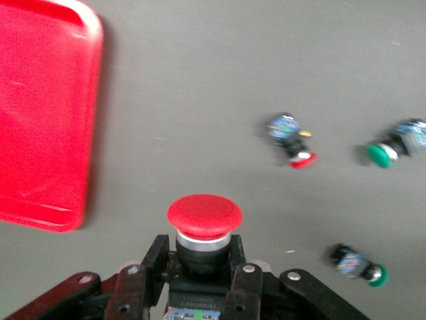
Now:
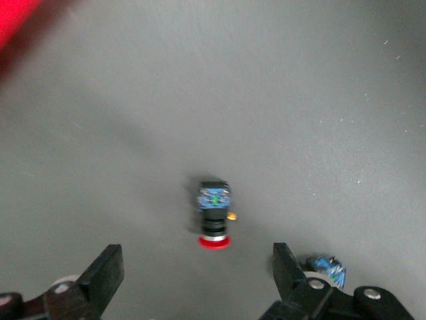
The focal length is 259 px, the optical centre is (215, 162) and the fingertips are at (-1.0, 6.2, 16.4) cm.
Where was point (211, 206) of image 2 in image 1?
[284, 134]
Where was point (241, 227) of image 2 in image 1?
[318, 138]
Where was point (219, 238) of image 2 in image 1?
[304, 155]
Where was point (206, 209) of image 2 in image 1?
[282, 138]
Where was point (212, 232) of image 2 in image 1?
[296, 154]
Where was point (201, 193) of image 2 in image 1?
[270, 128]
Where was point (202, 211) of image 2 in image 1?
[280, 142]
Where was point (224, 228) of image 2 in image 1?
[304, 146]
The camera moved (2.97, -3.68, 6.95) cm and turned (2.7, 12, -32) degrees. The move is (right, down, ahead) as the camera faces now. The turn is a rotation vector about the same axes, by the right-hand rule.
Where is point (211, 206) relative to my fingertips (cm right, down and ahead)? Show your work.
Match in image 1: (284, 134)
Lens distortion: small
Corrected for the turn = (284, 134) rotated by (-2.7, -12, 32) degrees = (232, 171)
Disparity in y = 171 − 206 = -35 px
Pixels from centre = 171 − 162 = 9 px
Depth = (focal length × move down − pixels from centre × move ahead) ÷ disparity = (259 × (-3.68) − 9 × 6.95) ÷ (-35) = (-953.12 − 62.55) ÷ (-35) = -1015.67 ÷ (-35) = 29.0 cm
Right of the camera = (x − centre x) × depth ÷ focal length = (211 − 215) × 29.0 ÷ 259 = -0.4 cm
Down from the camera = (y − centre y) × depth ÷ focal length = (206 − 162) × 29.0 ÷ 259 = 4.9 cm
From the fingertips = (right, down, depth) − fingertips = (-0.4, 4.9, 29.0) − (-1.0, 6.2, 16.4) = (0.6, -1.3, 12.6) cm
Between the fingers? no
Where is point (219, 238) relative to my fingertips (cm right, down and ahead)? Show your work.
Match in image 1: (304, 155)
Lens distortion: small
Corrected for the turn = (304, 155) rotated by (-2.7, -12, 32) degrees = (237, 198)
Disparity in y = 198 − 238 = -40 px
Pixels from centre = 198 − 162 = 36 px
Depth = (focal length × move down − pixels from centre × move ahead) ÷ disparity = (259 × (-3.68) − 36 × 6.95) ÷ (-40) = (-953.12 − 250.2) ÷ (-40) = -1203.32 ÷ (-40) = 30.1 cm
Right of the camera = (x − centre x) × depth ÷ focal length = (219 − 215) × 30.1 ÷ 259 = 0.5 cm
Down from the camera = (y − centre y) × depth ÷ focal length = (238 − 162) × 30.1 ÷ 259 = 8.8 cm
From the fingertips = (right, down, depth) − fingertips = (0.5, 8.8, 30.1) − (-1.0, 6.2, 16.4) = (1.5, 2.6, 13.7) cm
Between the fingers? no
